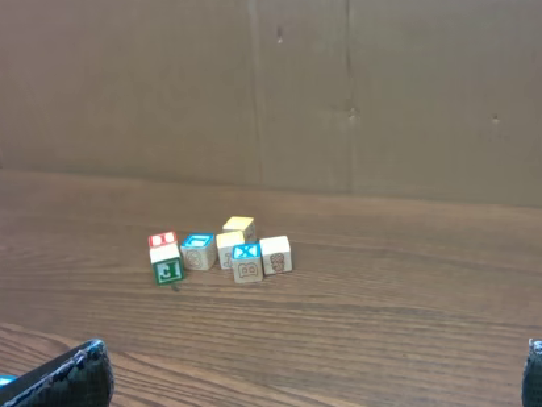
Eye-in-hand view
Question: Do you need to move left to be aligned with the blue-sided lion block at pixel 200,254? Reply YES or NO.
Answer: YES.

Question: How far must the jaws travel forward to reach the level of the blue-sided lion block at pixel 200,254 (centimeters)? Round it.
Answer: 34 centimeters.

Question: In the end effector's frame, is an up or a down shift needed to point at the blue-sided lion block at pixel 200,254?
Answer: Down.

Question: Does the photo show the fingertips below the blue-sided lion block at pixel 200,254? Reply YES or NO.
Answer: YES.

